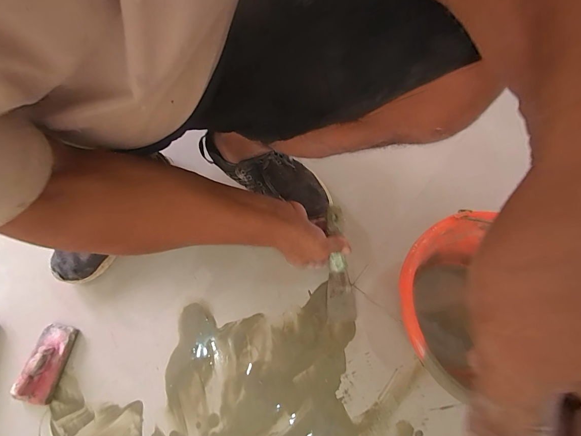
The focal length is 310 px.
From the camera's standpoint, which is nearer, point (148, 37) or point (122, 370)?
point (148, 37)

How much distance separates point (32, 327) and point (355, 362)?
0.562m

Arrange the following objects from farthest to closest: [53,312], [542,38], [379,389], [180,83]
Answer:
[53,312]
[379,389]
[180,83]
[542,38]

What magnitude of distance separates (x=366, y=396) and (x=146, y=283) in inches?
16.66

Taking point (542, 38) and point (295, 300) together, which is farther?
point (295, 300)

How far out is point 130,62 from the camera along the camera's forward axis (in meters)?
0.197

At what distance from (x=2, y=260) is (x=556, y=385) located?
2.609 feet

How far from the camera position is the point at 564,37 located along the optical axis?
95 mm

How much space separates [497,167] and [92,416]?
83.4 cm

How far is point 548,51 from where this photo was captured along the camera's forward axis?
0.100 meters

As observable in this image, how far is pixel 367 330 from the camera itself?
504mm

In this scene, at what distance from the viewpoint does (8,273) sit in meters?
0.577

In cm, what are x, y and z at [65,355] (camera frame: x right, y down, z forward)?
(-38.0, 23.2, 51.2)

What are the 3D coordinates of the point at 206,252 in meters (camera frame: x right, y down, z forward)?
(-0.155, 0.066, 0.568)

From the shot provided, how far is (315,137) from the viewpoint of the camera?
321mm

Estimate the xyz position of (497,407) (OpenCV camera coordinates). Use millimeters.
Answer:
(71, 65, 100)

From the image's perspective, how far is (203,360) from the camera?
0.503 metres

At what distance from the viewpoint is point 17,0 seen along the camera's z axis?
0.463 feet

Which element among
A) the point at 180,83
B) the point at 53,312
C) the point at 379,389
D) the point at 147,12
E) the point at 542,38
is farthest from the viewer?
the point at 53,312

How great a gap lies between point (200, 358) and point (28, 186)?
15.27 inches

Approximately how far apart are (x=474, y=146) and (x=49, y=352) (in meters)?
0.856

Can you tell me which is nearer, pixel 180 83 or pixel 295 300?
pixel 180 83

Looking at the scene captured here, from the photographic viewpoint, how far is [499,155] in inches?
23.44
